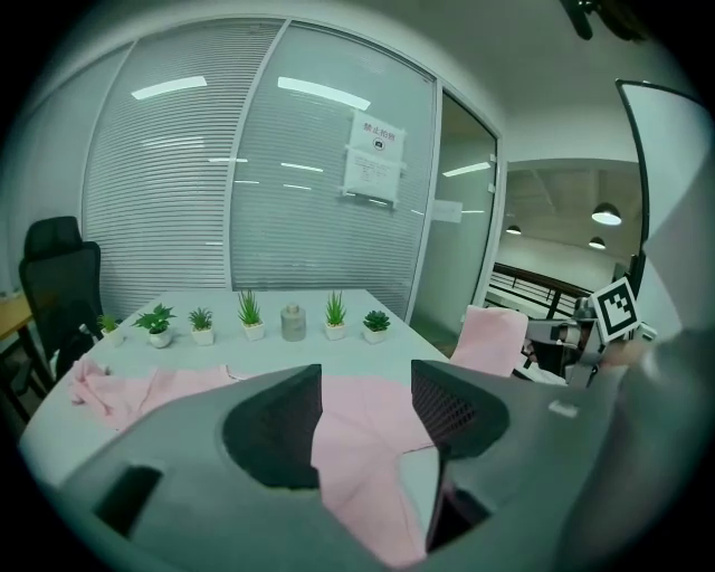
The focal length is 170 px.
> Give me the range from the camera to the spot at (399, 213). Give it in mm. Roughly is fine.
I'd estimate 955 millimetres.
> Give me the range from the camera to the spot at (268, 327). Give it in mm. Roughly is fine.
I'd estimate 452 millimetres.
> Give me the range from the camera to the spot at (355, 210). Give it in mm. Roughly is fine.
I'd estimate 849 millimetres.
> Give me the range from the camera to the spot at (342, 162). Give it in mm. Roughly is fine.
I'd estimate 742 millimetres.
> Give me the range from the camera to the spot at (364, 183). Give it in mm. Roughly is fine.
I'd estimate 806 millimetres.
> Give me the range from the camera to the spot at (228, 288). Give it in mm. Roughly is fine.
I'd estimate 685 millimetres.
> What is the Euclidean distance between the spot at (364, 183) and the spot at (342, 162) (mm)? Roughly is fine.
They're about 158 millimetres apart.
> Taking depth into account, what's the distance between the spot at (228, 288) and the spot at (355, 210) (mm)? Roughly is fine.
Approximately 752 millimetres.
